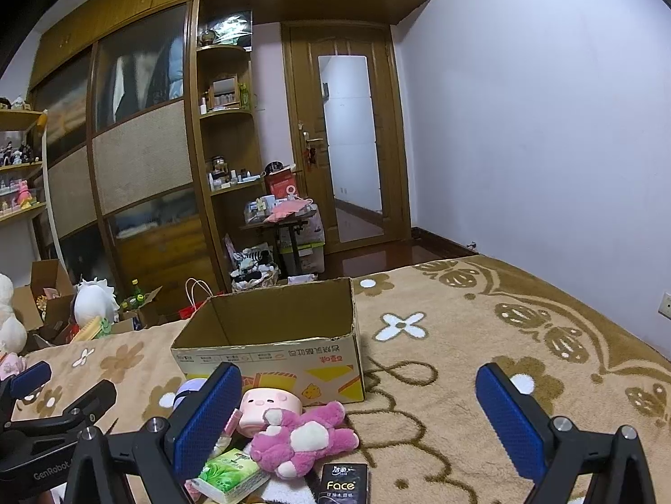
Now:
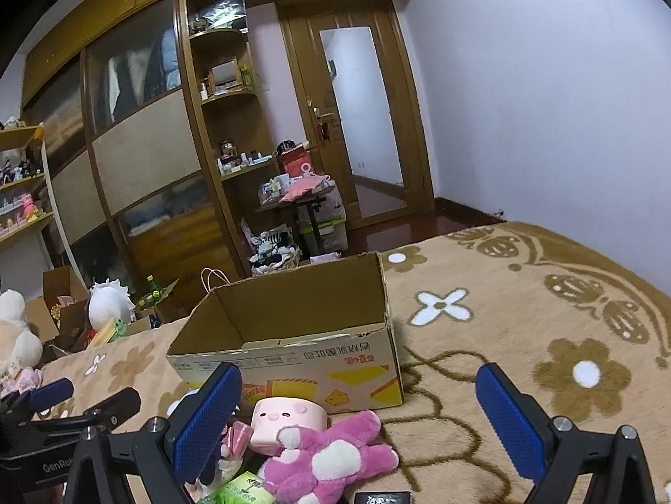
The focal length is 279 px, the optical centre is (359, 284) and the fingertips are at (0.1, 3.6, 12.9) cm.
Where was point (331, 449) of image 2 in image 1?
[306, 427]
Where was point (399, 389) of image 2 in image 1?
[361, 387]
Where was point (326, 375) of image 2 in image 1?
[304, 371]
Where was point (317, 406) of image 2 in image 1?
[295, 397]
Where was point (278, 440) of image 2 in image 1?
[264, 418]
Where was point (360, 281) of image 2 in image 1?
[335, 301]
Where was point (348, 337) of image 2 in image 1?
[323, 340]
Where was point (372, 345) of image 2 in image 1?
[341, 348]
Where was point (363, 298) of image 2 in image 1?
[336, 314]
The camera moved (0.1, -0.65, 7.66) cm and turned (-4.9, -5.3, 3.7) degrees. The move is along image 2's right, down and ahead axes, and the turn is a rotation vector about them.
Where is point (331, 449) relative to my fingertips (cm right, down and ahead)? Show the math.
In image 1: (306, 427)
Lens distortion: large, but it has little effect on this depth
With the camera's turn undone = (306, 427) rotated by (4.9, 5.3, -3.7) degrees = (342, 399)
Disparity in y = 399 - 449 = -50 px
Pixels from centre = 399 - 284 = 115 px
Depth = (focal length · move down - pixels from centre · move ahead) / disparity = (279 · (-0.65) - 115 · 7.66) / (-50) = (-181.35 - 880.9) / (-50) = -1062.25 / (-50) = 21.2 cm
Right of the camera ≈ -2.4 cm
Down from the camera ≈ 14.3 cm
Offset = (right, down, depth) - fingertips = (-2.4, 14.3, 21.2) - (0.1, 3.6, 12.9) = (-2.5, 10.7, 8.3) cm
Would closing now pinch that exact spot? no
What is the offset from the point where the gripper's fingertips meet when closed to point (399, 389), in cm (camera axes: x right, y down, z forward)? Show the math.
In image 1: (361, 387)
Lens distortion: small
With the camera's turn undone = (361, 387) rotated by (4.9, 5.3, -3.7) degrees = (392, 360)
Disparity in y = 360 - 389 = -29 px
Pixels from centre = 360 - 284 = 76 px
Depth = (focal length · move down - pixels from centre · move ahead) / disparity = (279 · (-0.65) - 76 · 7.66) / (-29) = (-181.35 - 582.16) / (-29) = -763.51 / (-29) = 26.3 cm
Right of the camera ≈ 4.0 cm
Down from the camera ≈ 10.4 cm
Offset = (right, down, depth) - fingertips = (4.0, 10.4, 26.3) - (0.1, 3.6, 12.9) = (3.9, 6.8, 13.4) cm
Would closing now pinch that exact spot? no
